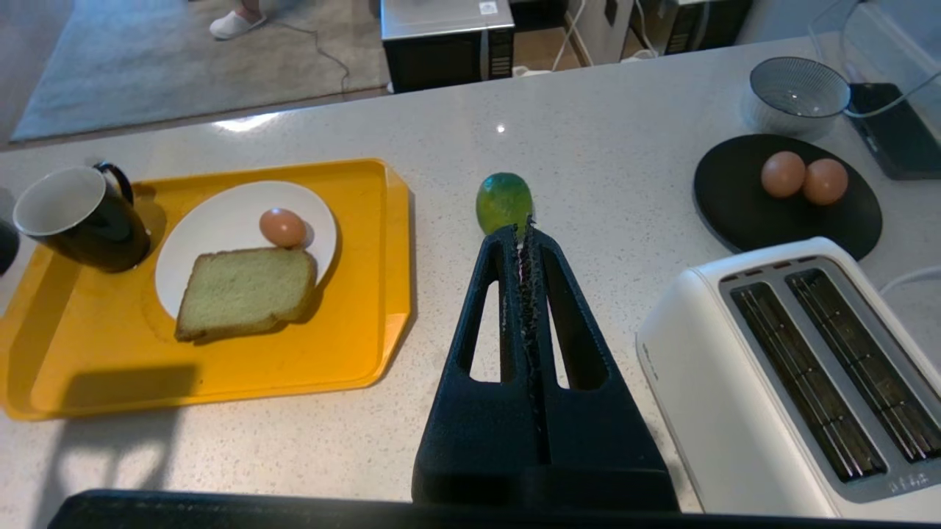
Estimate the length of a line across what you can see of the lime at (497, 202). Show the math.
True size ~ 6.5 cm
Opposite edges: (475, 199), (534, 209)
Size in the image = sqrt((534 - 475)**2 + (209 - 199)**2) = 60 px
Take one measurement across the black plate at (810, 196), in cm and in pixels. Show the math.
True size ~ 20.2 cm
Opposite edges: (693, 188), (877, 201)
Size in the image = sqrt((877 - 693)**2 + (201 - 188)**2) = 184 px
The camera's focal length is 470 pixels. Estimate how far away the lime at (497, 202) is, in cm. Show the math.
Distance from the camera = focal length * true size / size in the image = 470 * 6.5 / 60 = 50.9 cm
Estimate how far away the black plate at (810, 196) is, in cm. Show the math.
Distance from the camera = focal length * true size / size in the image = 470 * 20.2 / 184 = 51.6 cm
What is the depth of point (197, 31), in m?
2.18
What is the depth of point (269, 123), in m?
0.67
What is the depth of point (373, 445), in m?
0.44
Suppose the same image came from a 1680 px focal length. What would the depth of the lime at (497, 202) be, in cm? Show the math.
Distance from the camera = focal length * true size / size in the image = 1680 * 6.5 / 60 = 182.0 cm
